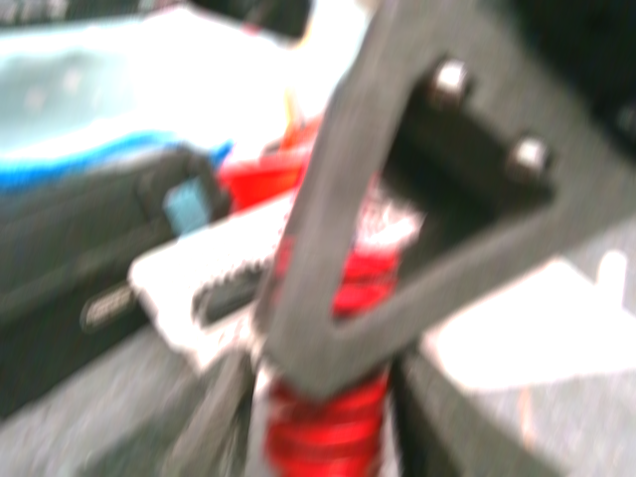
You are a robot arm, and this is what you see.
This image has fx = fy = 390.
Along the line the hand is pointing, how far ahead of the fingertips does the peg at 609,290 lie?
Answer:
16.8 cm.
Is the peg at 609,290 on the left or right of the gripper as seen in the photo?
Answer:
Right.
